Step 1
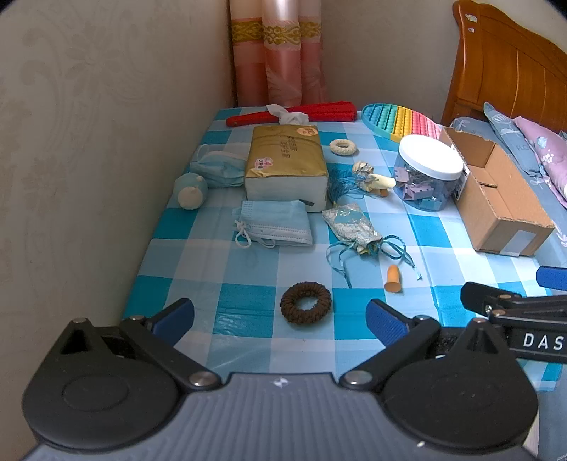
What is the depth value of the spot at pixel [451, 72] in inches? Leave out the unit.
36

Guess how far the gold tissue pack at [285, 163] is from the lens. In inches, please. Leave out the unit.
12

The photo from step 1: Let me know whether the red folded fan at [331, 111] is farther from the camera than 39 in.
No.

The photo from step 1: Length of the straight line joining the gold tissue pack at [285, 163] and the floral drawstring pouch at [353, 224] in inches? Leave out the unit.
4

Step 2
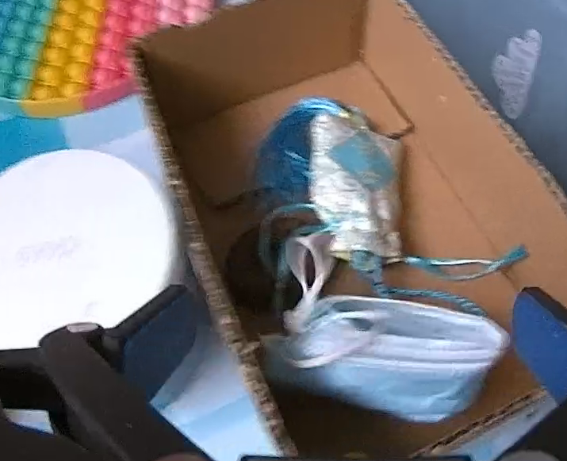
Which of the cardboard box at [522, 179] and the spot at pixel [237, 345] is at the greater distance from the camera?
cardboard box at [522, 179]

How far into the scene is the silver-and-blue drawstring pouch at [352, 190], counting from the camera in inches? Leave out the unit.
11

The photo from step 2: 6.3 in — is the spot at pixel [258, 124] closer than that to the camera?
No.

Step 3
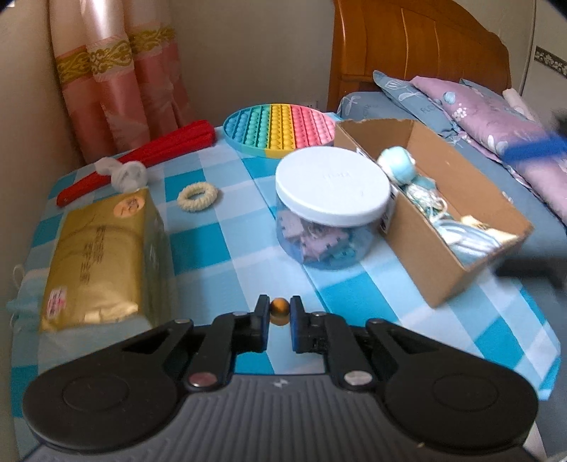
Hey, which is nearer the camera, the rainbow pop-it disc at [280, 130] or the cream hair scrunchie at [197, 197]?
cream hair scrunchie

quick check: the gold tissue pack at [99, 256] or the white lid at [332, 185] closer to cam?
gold tissue pack

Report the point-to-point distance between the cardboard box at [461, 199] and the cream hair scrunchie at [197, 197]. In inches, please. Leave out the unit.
13

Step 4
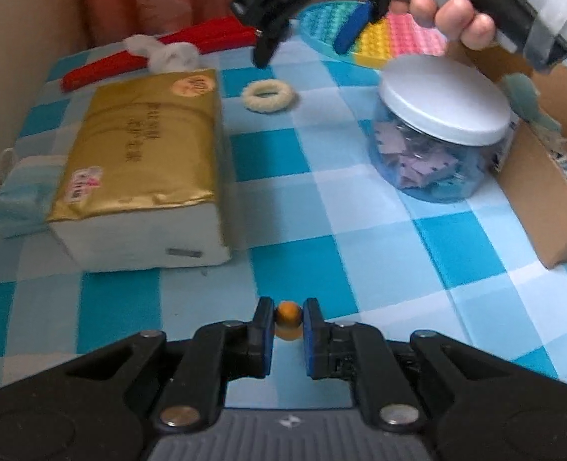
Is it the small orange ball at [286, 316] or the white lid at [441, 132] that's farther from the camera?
white lid

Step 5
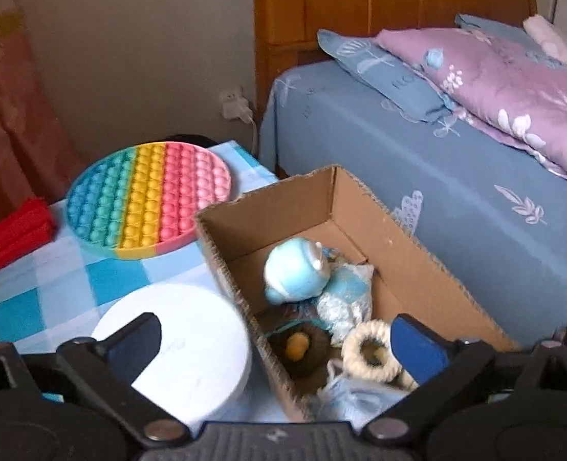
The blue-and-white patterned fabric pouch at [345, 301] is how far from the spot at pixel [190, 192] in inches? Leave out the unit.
9

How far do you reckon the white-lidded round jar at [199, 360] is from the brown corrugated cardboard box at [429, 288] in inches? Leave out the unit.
7

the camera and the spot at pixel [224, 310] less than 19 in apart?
Yes.

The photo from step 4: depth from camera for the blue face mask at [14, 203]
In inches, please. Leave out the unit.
8

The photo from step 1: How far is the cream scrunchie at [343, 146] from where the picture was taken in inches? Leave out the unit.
17

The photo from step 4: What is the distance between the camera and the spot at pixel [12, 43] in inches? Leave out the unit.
11

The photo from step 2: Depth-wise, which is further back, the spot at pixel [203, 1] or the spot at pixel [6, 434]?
spot at pixel [203, 1]

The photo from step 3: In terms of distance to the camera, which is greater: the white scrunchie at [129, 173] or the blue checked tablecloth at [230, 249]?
white scrunchie

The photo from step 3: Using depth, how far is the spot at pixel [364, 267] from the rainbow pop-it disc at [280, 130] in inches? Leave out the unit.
11

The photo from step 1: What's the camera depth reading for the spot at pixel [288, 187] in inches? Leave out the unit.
12

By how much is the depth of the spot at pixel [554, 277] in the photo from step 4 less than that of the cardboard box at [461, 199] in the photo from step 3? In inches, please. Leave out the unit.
2

